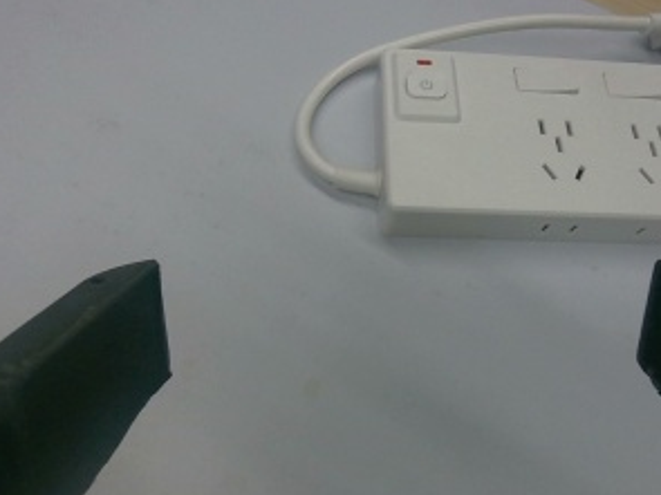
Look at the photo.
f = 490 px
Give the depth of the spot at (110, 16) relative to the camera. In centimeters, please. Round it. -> 26 centimeters
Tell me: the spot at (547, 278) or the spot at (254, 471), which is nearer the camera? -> The spot at (254, 471)
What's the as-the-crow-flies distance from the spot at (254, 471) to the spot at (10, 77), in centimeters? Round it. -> 21 centimeters
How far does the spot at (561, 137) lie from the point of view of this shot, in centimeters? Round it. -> 21 centimeters
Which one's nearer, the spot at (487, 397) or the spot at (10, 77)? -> The spot at (487, 397)
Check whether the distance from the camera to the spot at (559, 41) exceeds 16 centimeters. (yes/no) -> Yes
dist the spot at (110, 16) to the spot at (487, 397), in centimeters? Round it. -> 26 centimeters
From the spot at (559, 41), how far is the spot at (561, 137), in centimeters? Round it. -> 9 centimeters
